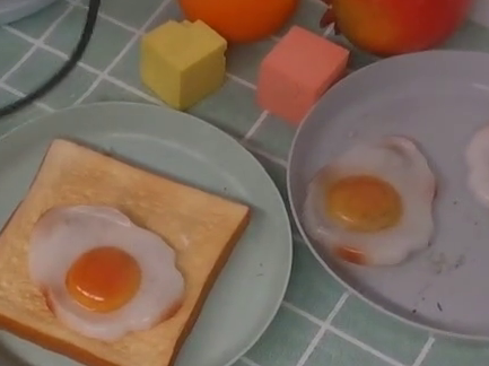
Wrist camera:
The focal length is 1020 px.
<question>Pick the item nearer the photo's left edge: the fried egg at (106, 275) or the toast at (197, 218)?</question>
<answer>the fried egg</answer>
<question>After a horizontal flip of the picture, would the fried egg at (106, 275) sit further to the left or right than the toast?</question>
<answer>right</answer>
<question>If the robot shifts sideways to the camera's right, does it go toward or away from the plate at (151, 137)?</question>
<answer>away from</answer>
